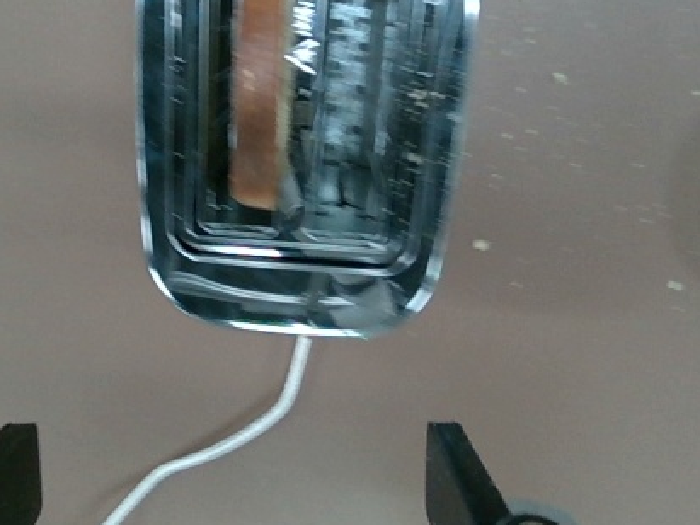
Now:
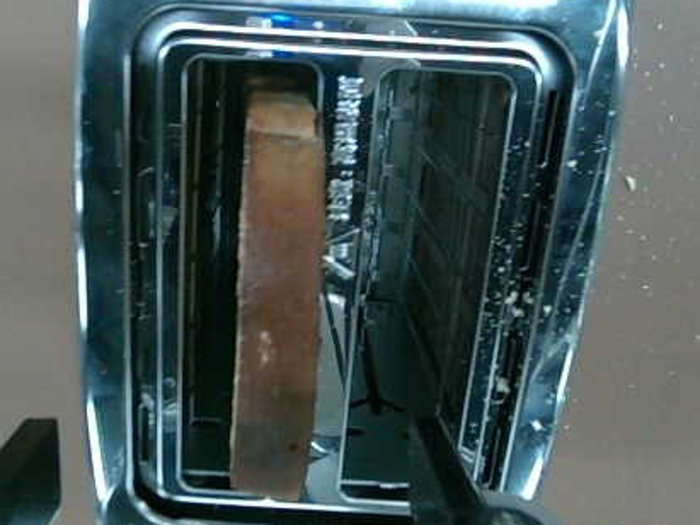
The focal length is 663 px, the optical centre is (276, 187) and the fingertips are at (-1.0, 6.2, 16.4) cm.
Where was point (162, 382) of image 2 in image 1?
[190, 153]
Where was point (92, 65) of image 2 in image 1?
out of view
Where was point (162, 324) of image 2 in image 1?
[189, 111]
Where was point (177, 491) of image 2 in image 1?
[201, 233]
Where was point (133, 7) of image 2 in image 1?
out of view
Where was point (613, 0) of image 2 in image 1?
out of view
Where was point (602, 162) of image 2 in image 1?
out of view
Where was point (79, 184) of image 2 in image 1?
[139, 18]
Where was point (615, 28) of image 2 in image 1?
out of view
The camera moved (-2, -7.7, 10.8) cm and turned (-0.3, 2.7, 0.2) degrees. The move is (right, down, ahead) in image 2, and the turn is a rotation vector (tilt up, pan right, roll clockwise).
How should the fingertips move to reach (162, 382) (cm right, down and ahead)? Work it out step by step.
In image 1: (190, 153)
Lens distortion: small
With the camera's turn undone = (190, 153) rotated by (0.3, -2.7, -0.2) degrees = (158, 150)
Shift in y = 150 - 382 = -232 px
Pixels from centre = 150 - 187 = -37 px
Depth = (focal length × move down - pixels from centre × move ahead) / shift = (663 × (-7.7) - (-37) × 10.8) / (-232) = (-5105.1 - (-399.6)) / (-232) = -4705.5 / (-232) = 20.3 cm
Right of the camera = (x - centre x) × depth / focal length = (162 - 276) × 20.3 / 663 = -3.5 cm
Down from the camera = (y - centre y) × depth / focal length = (382 - 187) × 20.3 / 663 = 6.0 cm
Offset = (right, down, depth) - fingertips = (-3.5, 6.0, 20.3) - (-1.0, 6.2, 16.4) = (-2.5, -0.2, 3.9) cm
Between the fingers? no
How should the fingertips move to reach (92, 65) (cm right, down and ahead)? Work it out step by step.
In image 1: out of view, so can't triangulate
Depth ≈ 17.5 cm
Right of the camera = (x - centre x) × depth / focal length = (92 - 276) × 17.5 / 663 = -4.9 cm
Down from the camera = (y - centre y) × depth / focal length = (65 - 187) × 17.5 / 663 = -3.2 cm
Offset = (right, down, depth) - fingertips = (-4.9, -3.2, 17.5) - (-1.0, 6.2, 16.4) = (-3.9, -9.4, 1.1) cm
Between the fingers? no
